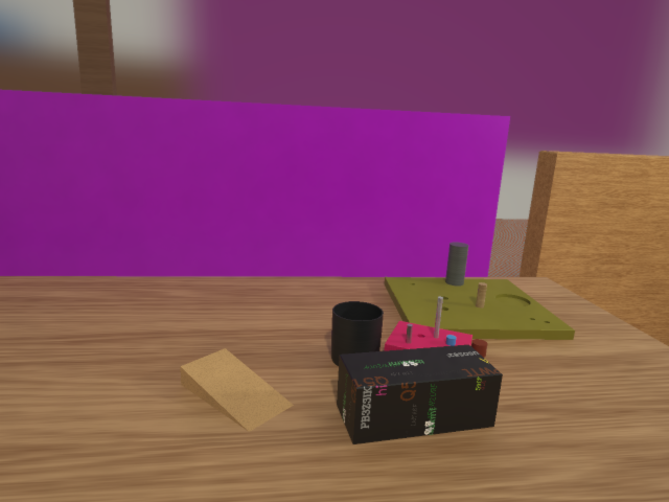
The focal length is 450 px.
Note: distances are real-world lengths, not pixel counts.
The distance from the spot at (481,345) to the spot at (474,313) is 0.097 metres.
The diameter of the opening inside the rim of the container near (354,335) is 0.050 metres.
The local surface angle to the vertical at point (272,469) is 90 degrees.
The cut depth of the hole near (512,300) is 0.005 metres.
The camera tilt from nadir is 75 degrees.
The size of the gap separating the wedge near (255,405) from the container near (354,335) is 0.078 metres.
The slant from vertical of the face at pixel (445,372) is 90 degrees.
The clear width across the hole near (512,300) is 0.047 metres.
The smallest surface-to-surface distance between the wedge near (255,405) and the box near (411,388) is 0.037 metres.
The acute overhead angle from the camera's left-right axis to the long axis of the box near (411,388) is 14 degrees.
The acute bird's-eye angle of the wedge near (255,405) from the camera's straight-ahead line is 50 degrees.
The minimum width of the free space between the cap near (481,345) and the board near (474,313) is 0.030 metres.
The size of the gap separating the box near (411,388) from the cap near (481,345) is 0.078 metres.
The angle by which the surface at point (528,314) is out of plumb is 89 degrees.
